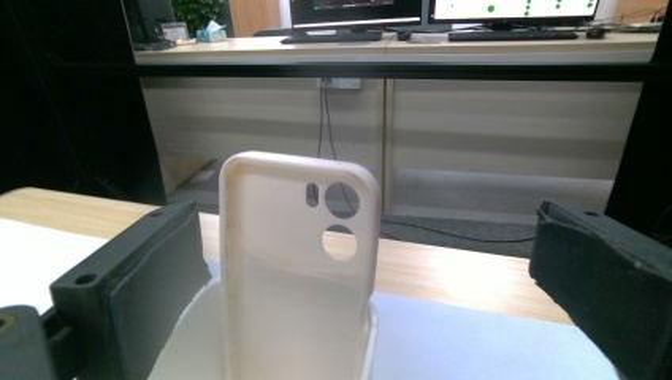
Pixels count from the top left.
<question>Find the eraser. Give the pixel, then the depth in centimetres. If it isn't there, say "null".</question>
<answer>null</answer>
